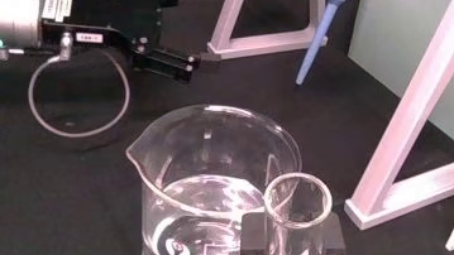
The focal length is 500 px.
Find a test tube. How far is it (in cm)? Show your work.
Pixel: (294, 250)
Edges: (268, 251), (323, 251)
Apparent size = 323 − 268 = 55 px
Physical size ≈ 1.5 cm
Distance = focal length × physical size / apparent size = 500 × 1.5 / 55 = 13.6 cm
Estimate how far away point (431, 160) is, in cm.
50.0
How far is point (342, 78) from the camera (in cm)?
61.1
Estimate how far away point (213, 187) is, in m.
0.34
